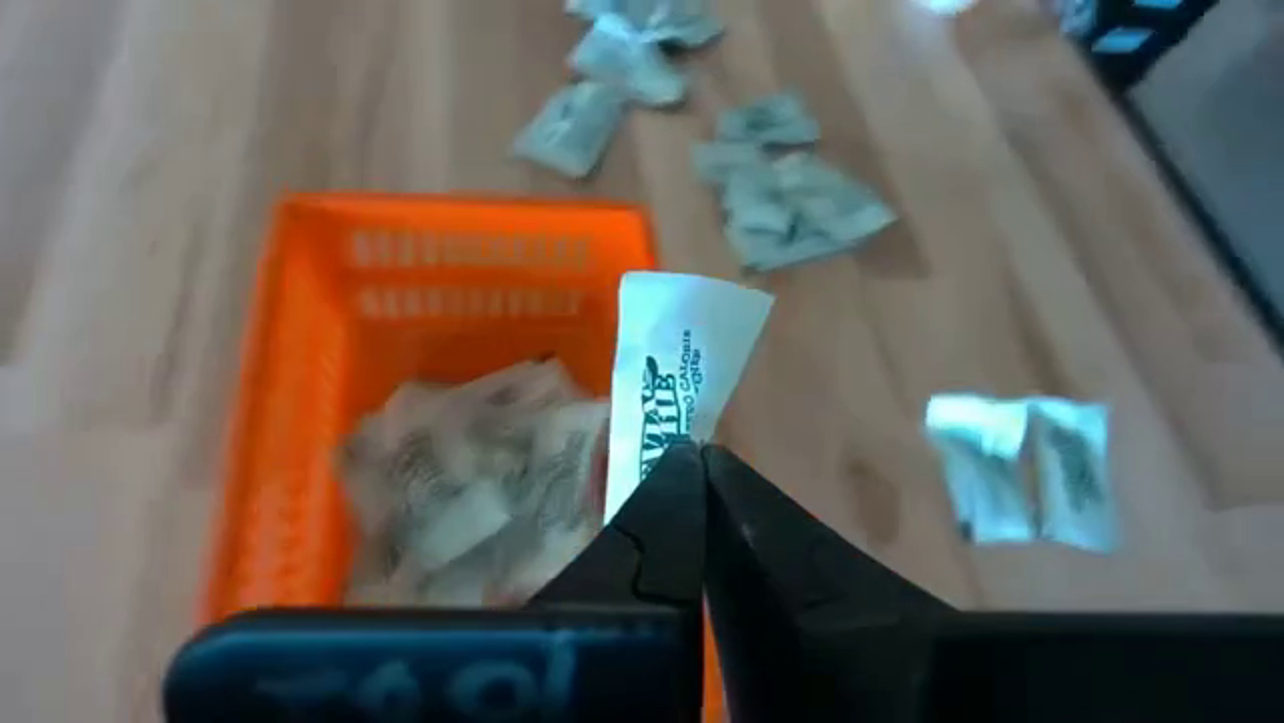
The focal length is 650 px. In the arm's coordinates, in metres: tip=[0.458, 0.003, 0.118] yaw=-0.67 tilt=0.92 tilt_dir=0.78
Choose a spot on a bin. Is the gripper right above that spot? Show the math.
Bin: at (322, 302)
Spot straight below the gripper: (621, 622)
Gap right in the image ≈ -0.104 m
Gap up in the image ≈ 0.087 m
Image right, in the arm's axes = (cos(yaw), sin(yaw)) = (cos(-0.67), sin(-0.67)) = (0.784, -0.621)
Image up, in the arm's axes = (-sin(yaw), cos(yaw)) = (0.621, 0.784)
Move = gap right × image right + gap up × image up = -0.104 × (0.784, -0.621) + 0.087 × (0.621, 0.784) = (-0.028, 0.133) m
New position = tip + move = (0.458, 0.003) + (-0.028, 0.133) = (0.430, 0.136) m
Distance to move = √((-0.028)² + 0.133²) = 0.136 m
Lined up (within 0.02 m)? 0.136 ≥ 0.02, so no
